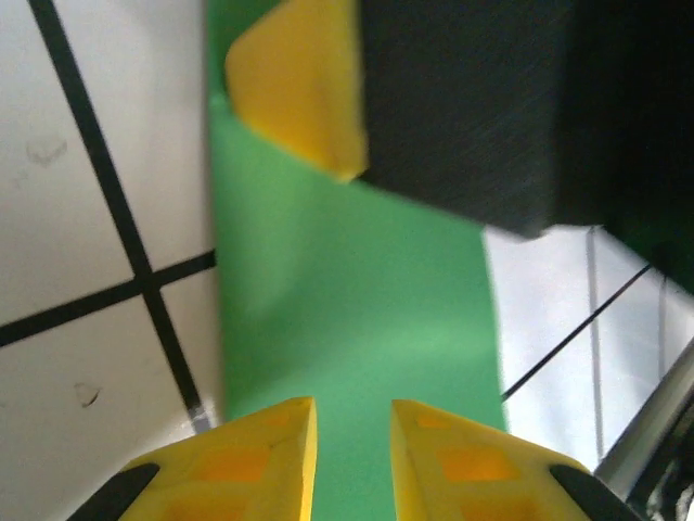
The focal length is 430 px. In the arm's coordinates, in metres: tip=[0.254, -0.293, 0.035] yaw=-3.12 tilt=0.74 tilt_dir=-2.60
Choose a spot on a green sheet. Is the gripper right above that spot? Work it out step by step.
Green sheet: pixel (358, 299)
Going straight down, the gripper lands at: (285, 380)
Gap right in the picture ≈ 0.024 m
Gap up in the picture ≈ 0.019 m
Picture right, in the arm's axes = (cos(yaw), sin(yaw)) = (cos(-3.12), sin(-3.12)) = (-1.000, -0.022)
Picture up, in the arm's axes = (-sin(yaw), cos(yaw)) = (0.022, -1.000)
Move = gap right * picture right + gap up * picture up = 0.024 * (-1.000, -0.022) + 0.019 * (0.022, -1.000) = (-0.024, -0.020) m
New position = tip + move = (0.254, -0.293) + (-0.024, -0.020) = (0.230, -0.313) m
Distance to move = sqrt((-0.024)^2 + (-0.020)^2) = 0.031 m
Lined up (within 0.02 m)? 0.031 >= 0.02, so no
